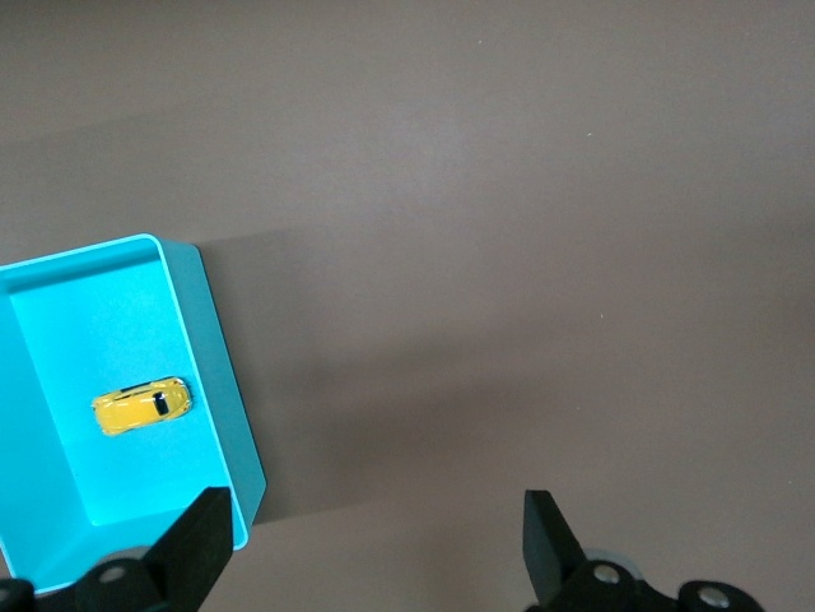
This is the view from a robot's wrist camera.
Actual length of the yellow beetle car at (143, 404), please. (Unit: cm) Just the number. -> 10.1
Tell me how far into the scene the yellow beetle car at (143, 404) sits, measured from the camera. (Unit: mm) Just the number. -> 537
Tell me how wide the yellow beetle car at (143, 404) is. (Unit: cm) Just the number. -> 4.7
